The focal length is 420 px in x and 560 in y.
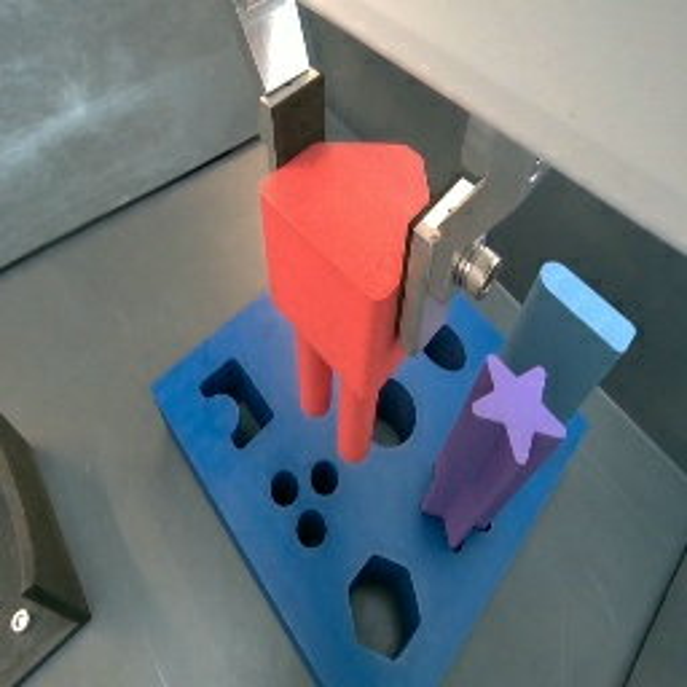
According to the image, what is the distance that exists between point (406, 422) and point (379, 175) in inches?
8.14

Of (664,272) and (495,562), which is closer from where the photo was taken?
(495,562)

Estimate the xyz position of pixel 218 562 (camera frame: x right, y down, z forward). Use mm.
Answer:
(-83, 117, 296)

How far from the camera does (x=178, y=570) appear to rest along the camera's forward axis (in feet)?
0.955

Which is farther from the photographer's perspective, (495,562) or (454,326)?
(454,326)

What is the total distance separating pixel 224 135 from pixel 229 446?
1.035 ft

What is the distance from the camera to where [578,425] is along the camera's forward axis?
1.008 feet

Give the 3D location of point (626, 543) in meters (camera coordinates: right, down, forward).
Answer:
(0.225, 0.116, 0.321)

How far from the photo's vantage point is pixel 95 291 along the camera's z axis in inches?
15.40

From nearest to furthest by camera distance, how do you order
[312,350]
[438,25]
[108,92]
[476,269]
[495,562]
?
[438,25] → [476,269] → [312,350] → [495,562] → [108,92]

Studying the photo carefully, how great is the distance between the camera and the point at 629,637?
29.2 cm

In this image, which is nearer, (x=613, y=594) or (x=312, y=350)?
(x=312, y=350)

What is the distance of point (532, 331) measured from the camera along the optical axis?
24.7 cm

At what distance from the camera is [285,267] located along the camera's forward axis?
143 mm

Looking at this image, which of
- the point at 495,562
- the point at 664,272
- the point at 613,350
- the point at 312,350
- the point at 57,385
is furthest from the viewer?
the point at 57,385

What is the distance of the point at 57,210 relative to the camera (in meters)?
0.410

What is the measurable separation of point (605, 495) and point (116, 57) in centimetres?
55.3

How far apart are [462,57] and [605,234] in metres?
0.343

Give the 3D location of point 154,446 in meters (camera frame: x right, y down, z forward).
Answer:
(-0.143, 0.061, 0.329)

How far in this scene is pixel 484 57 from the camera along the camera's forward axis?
0.231 ft

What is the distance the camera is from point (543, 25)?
2.46 inches

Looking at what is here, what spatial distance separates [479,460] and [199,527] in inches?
8.00

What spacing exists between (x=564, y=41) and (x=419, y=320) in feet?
0.222
